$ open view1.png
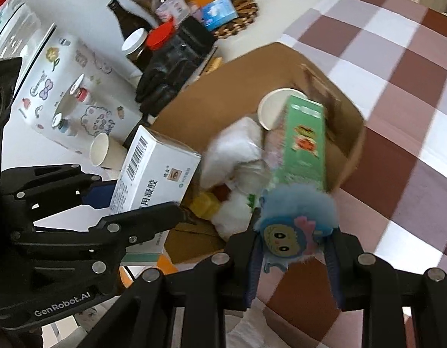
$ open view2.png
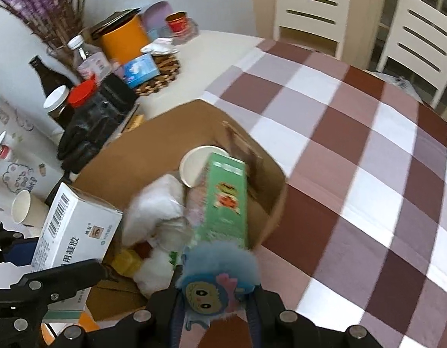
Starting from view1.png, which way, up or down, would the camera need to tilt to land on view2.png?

up

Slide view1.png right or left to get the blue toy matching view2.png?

left

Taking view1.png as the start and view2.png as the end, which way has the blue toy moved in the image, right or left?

left

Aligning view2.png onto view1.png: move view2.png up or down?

up

